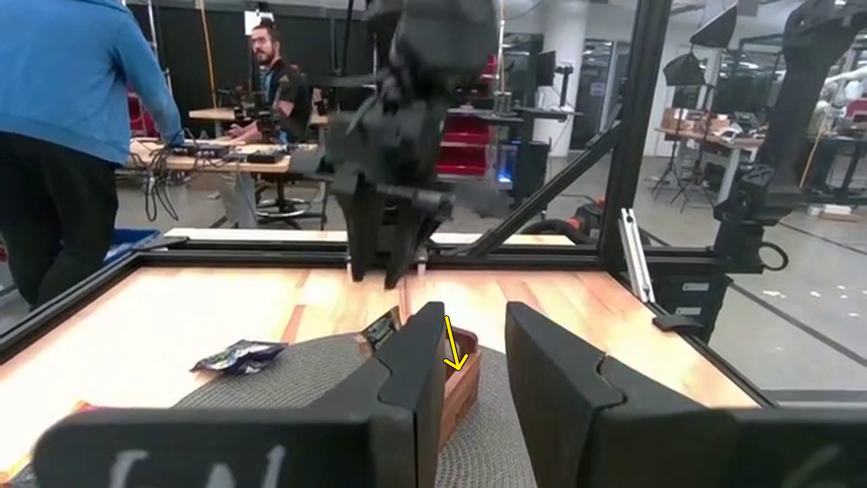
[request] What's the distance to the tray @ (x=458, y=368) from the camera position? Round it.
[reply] about 0.36m
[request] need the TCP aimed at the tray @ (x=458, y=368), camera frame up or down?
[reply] down
